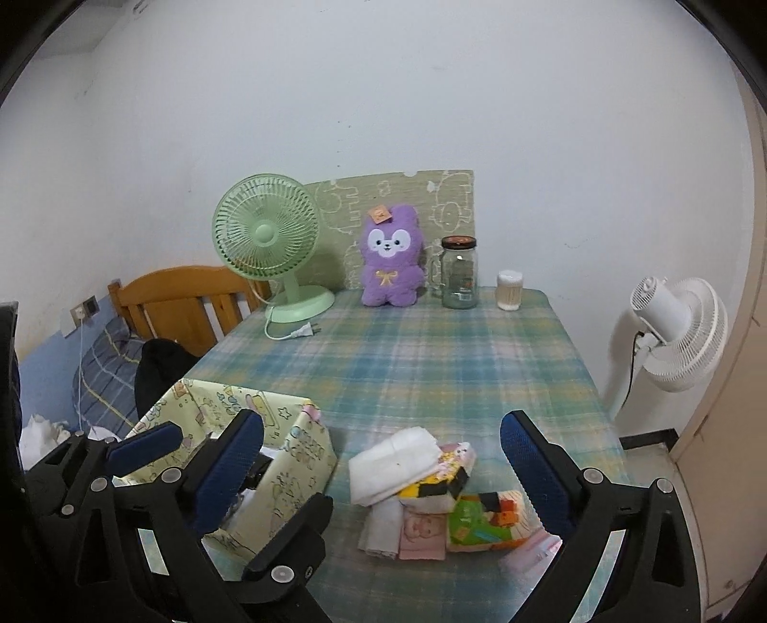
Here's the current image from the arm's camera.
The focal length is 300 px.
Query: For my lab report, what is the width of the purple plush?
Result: 118 mm
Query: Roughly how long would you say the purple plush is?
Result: 215 mm
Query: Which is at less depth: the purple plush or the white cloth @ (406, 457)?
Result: the white cloth
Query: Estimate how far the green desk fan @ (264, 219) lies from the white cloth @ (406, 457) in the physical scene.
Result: 458 mm
